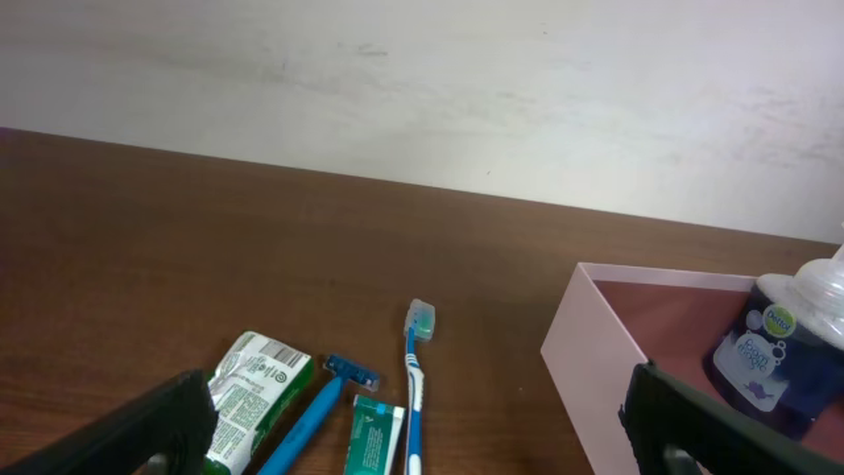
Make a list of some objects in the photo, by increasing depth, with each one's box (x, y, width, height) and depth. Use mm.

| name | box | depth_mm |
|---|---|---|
| green toothpaste tube | [202, 331, 112, 144] | 256 |
| green toothpaste tube | [344, 395, 61, 80] | 264 |
| pink box | [541, 263, 303, 212] | 268 |
| blue razor | [258, 355, 122, 120] | 300 |
| blue toothbrush | [405, 300, 30, 175] | 354 |

